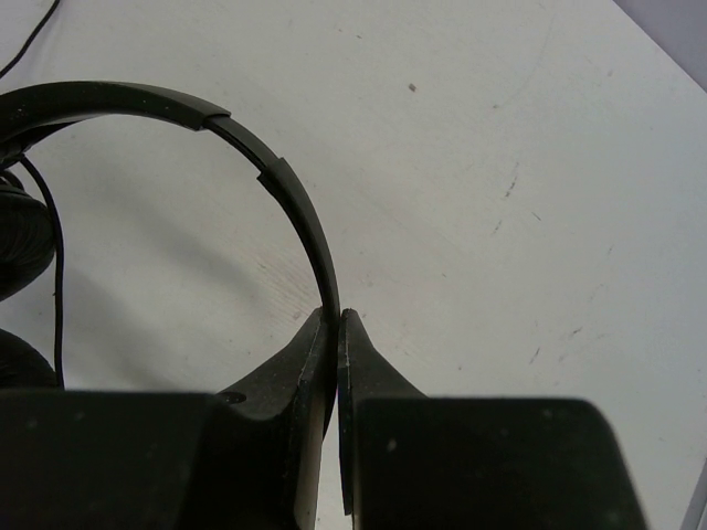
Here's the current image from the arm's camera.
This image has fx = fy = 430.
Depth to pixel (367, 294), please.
0.306 m
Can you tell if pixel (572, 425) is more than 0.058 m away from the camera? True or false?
false
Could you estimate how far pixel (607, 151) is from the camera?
0.379 m
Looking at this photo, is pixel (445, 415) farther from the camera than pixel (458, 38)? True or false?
false
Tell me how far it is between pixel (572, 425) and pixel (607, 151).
0.419 m
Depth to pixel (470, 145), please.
0.343 m
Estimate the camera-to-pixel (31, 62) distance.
0.268 m
